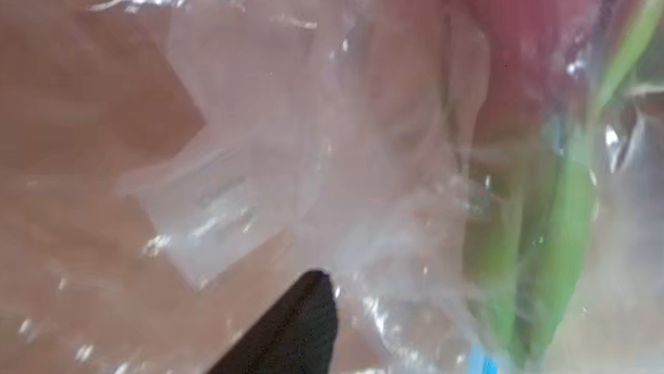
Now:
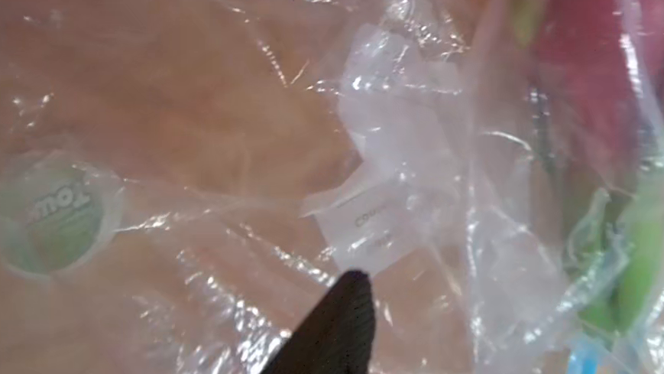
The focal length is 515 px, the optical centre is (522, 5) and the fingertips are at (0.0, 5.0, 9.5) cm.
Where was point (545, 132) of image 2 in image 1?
[451, 67]
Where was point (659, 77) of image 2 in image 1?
out of view
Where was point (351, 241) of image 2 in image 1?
[194, 226]
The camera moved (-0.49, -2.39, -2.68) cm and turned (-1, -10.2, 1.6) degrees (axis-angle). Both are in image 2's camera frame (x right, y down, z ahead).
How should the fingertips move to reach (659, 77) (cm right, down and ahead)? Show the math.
Same point in image 1: out of view, so can't triangulate
Depth by eye ≈ 15.0 cm
Right of the camera = (x - centre x) × depth / focal length = (659 - 522) × 15.0 / 515 = 4.0 cm
Down from the camera = (y - centre y) × depth / focal length = (77 - 5) × 15.0 / 515 = 2.1 cm
From the fingertips = (right, down, depth) - fingertips = (4.0, 2.1, 15.0) - (0.0, 5.0, 9.5) = (4.0, -2.9, 5.5) cm
Is that point where the fingertips would close? no
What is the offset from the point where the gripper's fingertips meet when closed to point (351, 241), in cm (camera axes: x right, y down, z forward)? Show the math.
Same point in image 1: (194, 226)
Lens distortion: small, but non-square pixels can throw off triangulation
Depth by eye ≈ 21.3 cm
Right of the camera ≈ -7.1 cm
Down from the camera ≈ 9.2 cm
From the fingertips = (right, down, depth) - fingertips = (-7.1, 9.2, 21.3) - (0.0, 5.0, 9.5) = (-7.1, 4.2, 11.8) cm
Is that point where the fingertips would close? no
